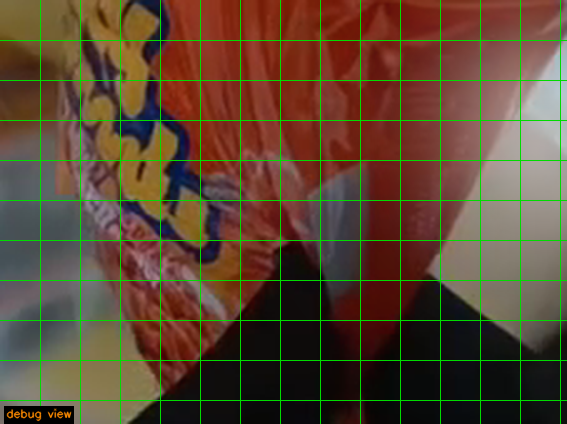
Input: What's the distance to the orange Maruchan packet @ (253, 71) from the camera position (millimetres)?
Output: Approximately 96 millimetres
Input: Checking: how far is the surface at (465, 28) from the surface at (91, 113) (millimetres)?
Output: Approximately 81 millimetres
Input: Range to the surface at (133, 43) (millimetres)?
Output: Approximately 123 millimetres
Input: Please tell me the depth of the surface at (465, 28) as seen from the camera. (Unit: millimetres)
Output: Approximately 77 millimetres
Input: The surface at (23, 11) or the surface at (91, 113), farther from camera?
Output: The surface at (23, 11)
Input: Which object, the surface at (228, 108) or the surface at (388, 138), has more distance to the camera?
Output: The surface at (228, 108)
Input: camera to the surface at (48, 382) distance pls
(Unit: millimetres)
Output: Approximately 399 millimetres
